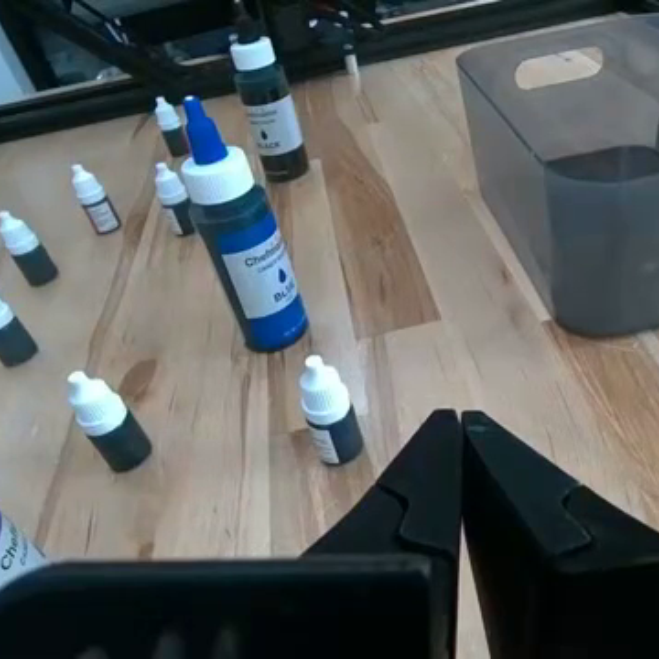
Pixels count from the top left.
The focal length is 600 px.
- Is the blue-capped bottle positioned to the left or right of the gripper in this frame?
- left
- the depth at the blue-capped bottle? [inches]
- 10.1 inches
